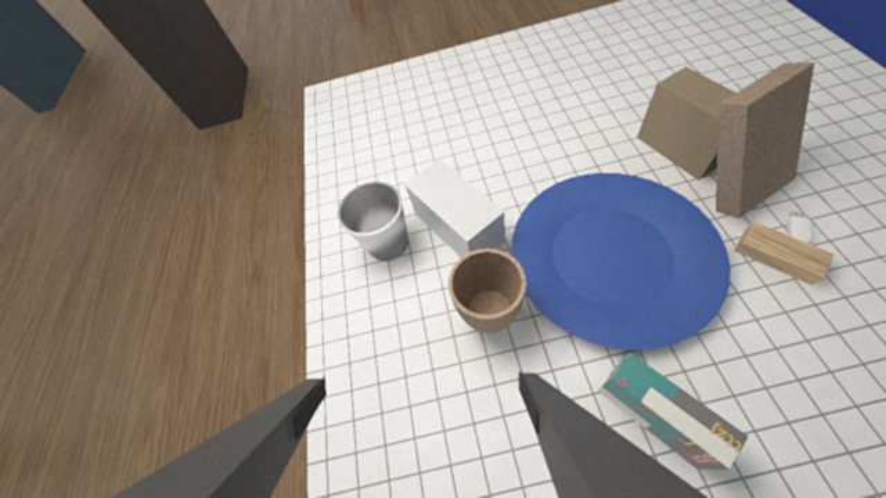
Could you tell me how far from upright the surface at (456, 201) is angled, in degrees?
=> 90°
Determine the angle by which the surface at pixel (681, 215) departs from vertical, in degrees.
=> 81°
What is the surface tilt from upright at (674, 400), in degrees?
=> 90°
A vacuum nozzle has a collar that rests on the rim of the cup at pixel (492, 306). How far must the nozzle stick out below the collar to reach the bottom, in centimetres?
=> 6.9 cm
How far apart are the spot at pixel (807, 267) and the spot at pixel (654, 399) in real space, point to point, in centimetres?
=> 22.1 cm
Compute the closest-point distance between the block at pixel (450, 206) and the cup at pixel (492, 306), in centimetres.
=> 2.3 cm
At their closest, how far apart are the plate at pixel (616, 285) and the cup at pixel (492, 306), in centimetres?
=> 1.2 cm
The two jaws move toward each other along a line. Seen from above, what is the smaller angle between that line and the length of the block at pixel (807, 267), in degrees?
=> 41°
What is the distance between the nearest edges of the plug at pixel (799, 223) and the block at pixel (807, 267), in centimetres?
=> 0.7 cm
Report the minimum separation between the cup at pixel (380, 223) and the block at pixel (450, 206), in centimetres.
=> 1.7 cm
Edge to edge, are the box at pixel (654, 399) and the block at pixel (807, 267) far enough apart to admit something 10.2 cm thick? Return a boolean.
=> True
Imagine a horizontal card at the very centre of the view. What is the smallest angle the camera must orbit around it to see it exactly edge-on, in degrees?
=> 58°
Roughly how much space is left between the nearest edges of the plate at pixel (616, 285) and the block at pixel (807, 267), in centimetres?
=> 1.5 cm
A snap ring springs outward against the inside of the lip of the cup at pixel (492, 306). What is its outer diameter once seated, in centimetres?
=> 6.2 cm
